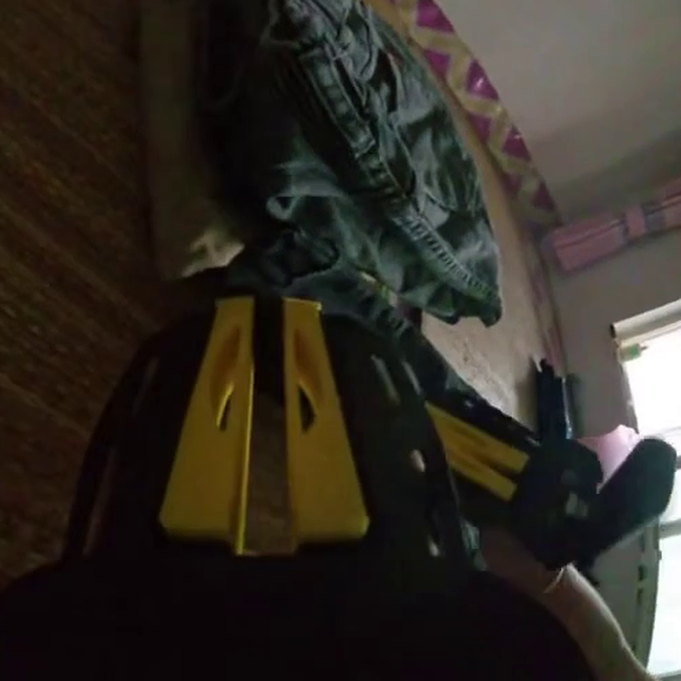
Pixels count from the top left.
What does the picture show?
A dim, tilted view of a room with a black and yellow gripper in front, dark denim clothing near it, and a second black and yellow device held by a person near a bright window.
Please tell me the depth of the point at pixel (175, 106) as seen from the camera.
23.3 cm
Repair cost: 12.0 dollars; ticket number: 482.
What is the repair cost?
The repair cost is 12.0 dollars.
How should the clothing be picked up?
Pinch a fold gently and lift.
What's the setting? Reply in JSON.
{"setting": "dim indoor room"}
